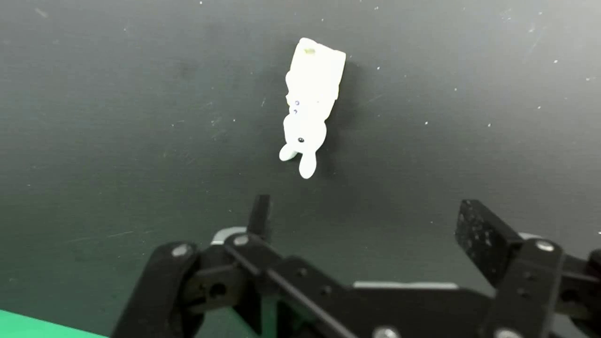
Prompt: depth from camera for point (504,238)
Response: approx. 12.6 cm

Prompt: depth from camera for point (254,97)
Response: approx. 27.2 cm

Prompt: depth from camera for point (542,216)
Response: approx. 28.2 cm

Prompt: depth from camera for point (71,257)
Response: approx. 35.6 cm

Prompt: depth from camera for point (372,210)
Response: approx. 29.7 cm

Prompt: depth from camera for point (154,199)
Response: approx. 31.9 cm

